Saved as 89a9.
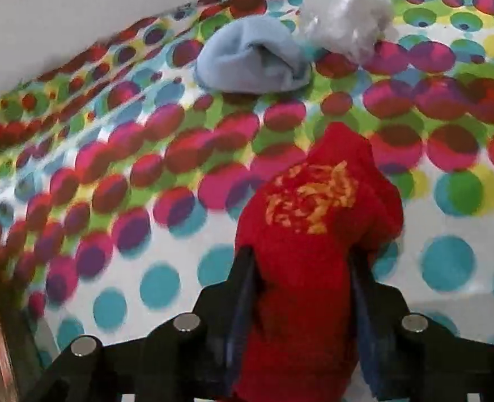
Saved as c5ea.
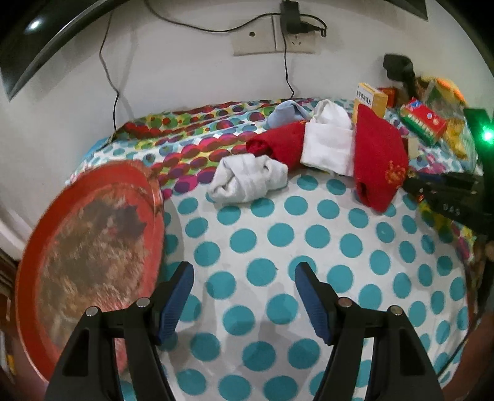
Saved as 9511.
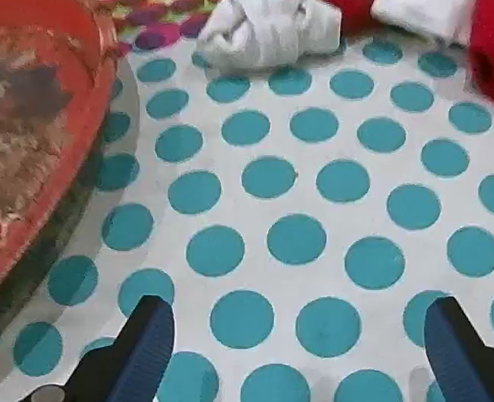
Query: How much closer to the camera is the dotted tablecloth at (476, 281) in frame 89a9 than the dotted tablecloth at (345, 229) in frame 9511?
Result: 79 mm.
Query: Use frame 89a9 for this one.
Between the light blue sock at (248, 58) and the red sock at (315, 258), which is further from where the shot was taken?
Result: The light blue sock.
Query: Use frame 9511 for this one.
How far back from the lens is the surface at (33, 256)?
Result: Approx. 178 mm.
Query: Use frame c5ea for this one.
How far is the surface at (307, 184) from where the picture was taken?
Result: Approx. 202 mm.
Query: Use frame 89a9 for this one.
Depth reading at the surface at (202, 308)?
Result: Approx. 88 mm.
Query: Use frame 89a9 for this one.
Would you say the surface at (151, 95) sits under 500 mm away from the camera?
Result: Yes.
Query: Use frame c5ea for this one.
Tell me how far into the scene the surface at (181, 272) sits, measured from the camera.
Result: Approx. 98 mm.
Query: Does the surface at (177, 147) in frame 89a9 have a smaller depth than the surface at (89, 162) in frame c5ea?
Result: Yes.
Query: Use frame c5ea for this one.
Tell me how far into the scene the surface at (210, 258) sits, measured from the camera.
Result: Approx. 164 mm.
